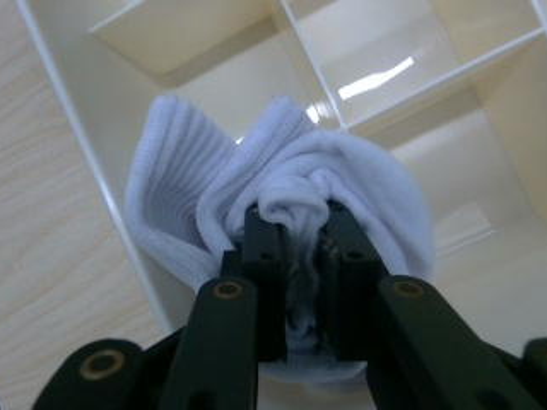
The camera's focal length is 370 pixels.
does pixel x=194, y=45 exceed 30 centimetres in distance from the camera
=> nope
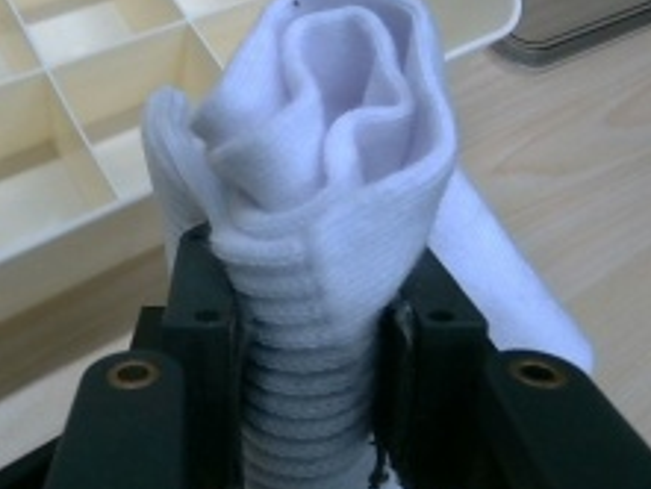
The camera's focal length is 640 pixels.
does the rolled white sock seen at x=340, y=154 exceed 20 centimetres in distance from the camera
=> nope
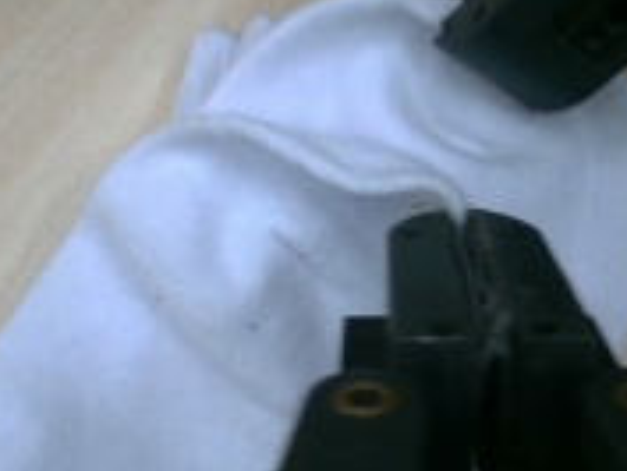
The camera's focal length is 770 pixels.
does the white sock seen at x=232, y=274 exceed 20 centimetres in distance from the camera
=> nope
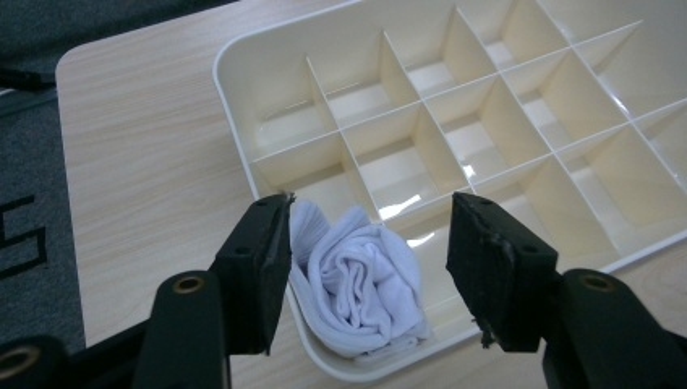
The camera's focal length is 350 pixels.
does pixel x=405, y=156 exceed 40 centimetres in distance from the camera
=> nope
